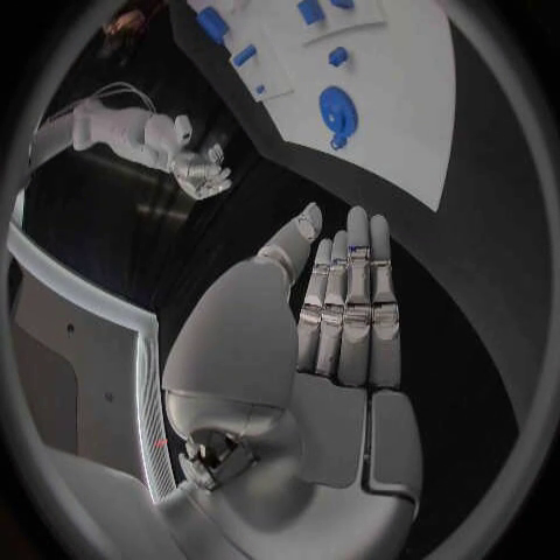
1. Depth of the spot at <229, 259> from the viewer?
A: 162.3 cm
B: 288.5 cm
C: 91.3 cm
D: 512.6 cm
C
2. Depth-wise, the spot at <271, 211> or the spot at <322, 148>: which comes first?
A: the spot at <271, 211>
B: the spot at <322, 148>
B
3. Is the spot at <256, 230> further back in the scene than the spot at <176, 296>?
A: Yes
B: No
B
